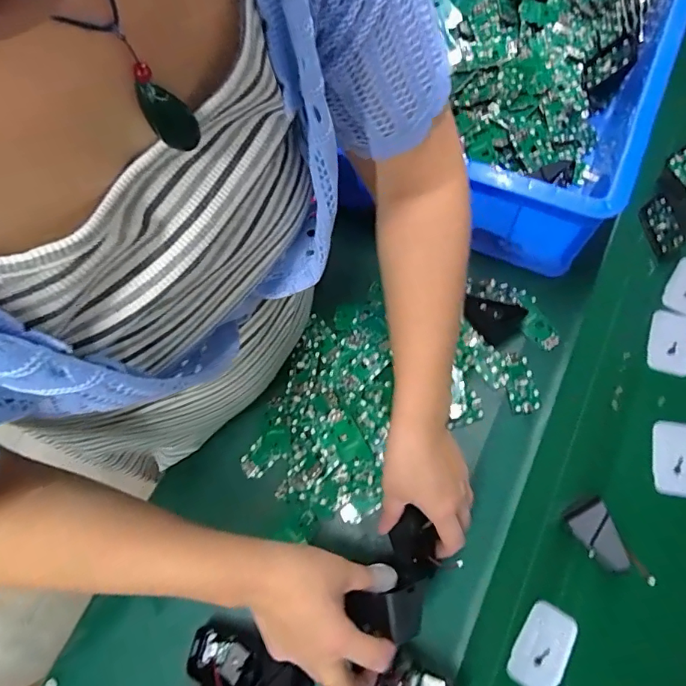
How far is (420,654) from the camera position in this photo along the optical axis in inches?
17.22

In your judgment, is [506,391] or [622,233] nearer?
[506,391]

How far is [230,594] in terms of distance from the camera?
32.8 centimetres

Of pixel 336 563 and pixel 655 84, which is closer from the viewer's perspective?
pixel 336 563

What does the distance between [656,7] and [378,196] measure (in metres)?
0.54

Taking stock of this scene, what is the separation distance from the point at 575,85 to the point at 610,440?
0.44 metres

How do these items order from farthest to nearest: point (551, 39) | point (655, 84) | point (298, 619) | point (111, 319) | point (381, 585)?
1. point (551, 39)
2. point (655, 84)
3. point (381, 585)
4. point (298, 619)
5. point (111, 319)

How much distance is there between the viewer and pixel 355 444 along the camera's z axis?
19.40 inches

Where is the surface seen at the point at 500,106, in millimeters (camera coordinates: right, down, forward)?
(199, -299, 589)

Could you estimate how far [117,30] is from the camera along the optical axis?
15.5 centimetres

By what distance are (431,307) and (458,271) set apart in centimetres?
3.3

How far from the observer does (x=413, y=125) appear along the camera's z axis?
28.3cm

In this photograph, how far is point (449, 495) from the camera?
38.0 cm

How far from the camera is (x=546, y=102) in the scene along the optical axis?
580mm

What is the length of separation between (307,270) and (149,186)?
0.14 meters

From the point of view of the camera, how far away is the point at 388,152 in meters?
0.30

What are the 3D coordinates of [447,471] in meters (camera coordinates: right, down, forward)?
(0.084, 0.103, 0.383)

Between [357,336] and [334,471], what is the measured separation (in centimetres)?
14.6

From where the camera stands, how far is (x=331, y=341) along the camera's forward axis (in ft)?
1.80

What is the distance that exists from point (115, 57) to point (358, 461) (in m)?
0.40

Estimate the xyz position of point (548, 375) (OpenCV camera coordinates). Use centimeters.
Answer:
(22.2, 3.5, 50.7)

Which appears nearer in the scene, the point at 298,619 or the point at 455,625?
the point at 298,619

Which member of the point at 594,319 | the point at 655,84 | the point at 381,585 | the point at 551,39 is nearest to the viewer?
the point at 381,585
